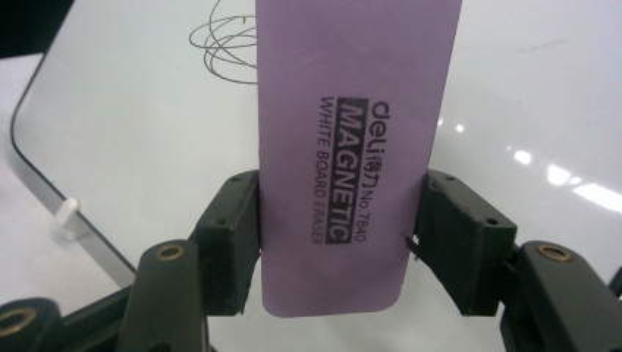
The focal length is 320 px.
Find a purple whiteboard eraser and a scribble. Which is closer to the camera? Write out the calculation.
Purple whiteboard eraser: at (352, 55), depth ≈ 7.9 cm
Scribble: at (225, 37), depth ≈ 20.7 cm
Compare the depths: 7.9 < 20.7
Answer: purple whiteboard eraser
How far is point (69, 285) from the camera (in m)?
0.216
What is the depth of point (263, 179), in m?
0.090
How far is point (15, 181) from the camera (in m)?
0.271
